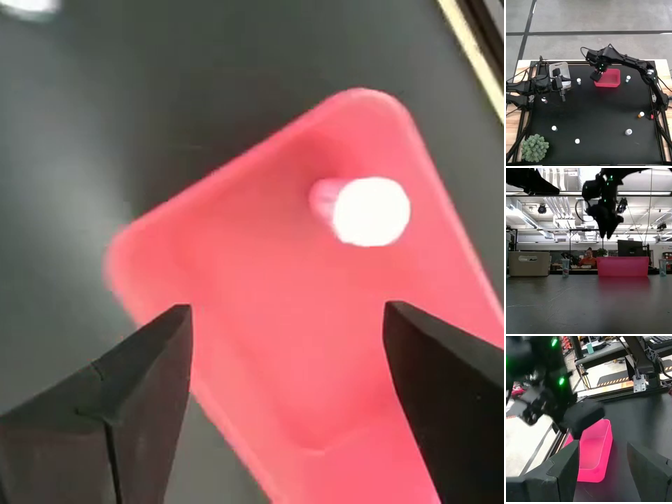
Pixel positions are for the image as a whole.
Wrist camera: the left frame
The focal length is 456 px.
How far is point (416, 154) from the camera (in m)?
0.171
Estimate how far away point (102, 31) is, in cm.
21.4
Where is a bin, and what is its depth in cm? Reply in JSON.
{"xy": [229, 322], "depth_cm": 24.5}
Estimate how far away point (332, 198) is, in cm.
19.0
